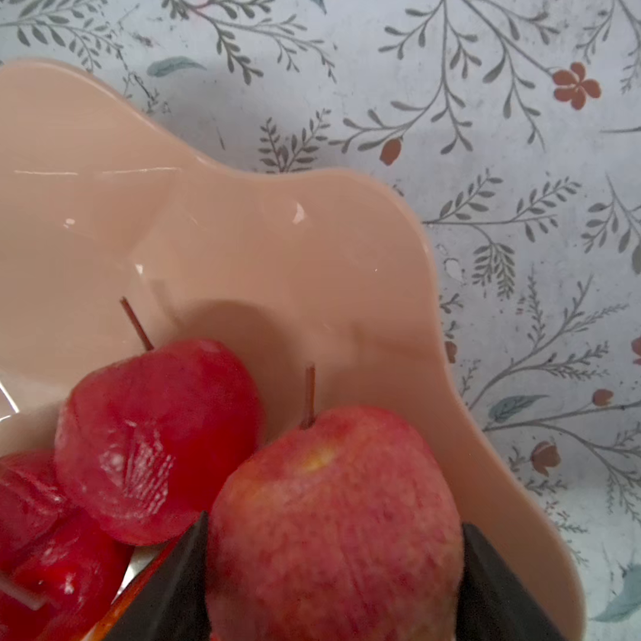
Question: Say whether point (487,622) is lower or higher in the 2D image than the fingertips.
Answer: lower

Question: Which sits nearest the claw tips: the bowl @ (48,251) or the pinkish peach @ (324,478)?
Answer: pinkish peach

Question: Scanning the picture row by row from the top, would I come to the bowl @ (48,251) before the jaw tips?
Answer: yes

